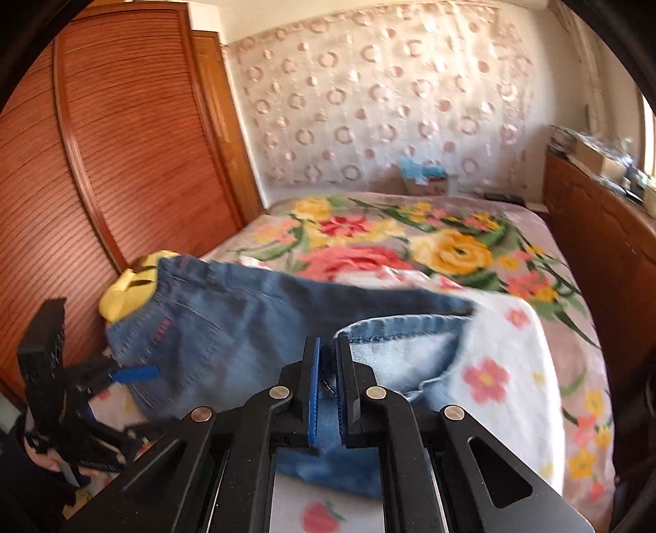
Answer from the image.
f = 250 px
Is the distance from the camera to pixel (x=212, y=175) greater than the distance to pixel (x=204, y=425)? Yes.
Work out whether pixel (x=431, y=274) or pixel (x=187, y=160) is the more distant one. pixel (x=187, y=160)
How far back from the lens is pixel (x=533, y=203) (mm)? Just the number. 1307
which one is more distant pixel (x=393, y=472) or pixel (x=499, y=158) pixel (x=499, y=158)
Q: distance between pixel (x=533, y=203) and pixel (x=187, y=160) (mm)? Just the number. 2145
